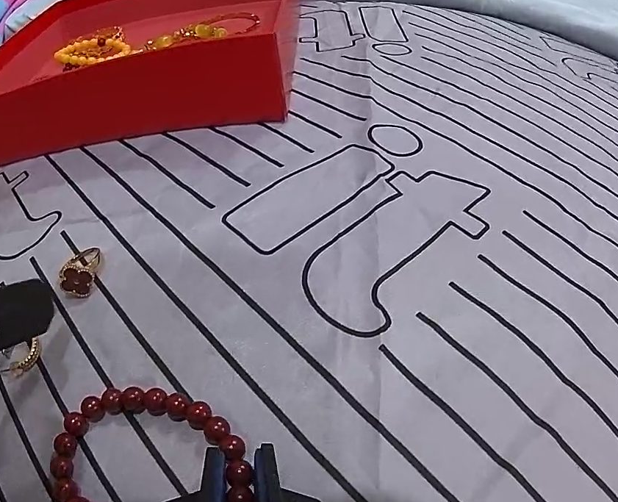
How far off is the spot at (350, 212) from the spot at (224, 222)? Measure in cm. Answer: 5.0 centimeters
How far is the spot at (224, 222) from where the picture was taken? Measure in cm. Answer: 18.2 centimeters
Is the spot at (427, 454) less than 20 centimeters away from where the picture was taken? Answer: yes
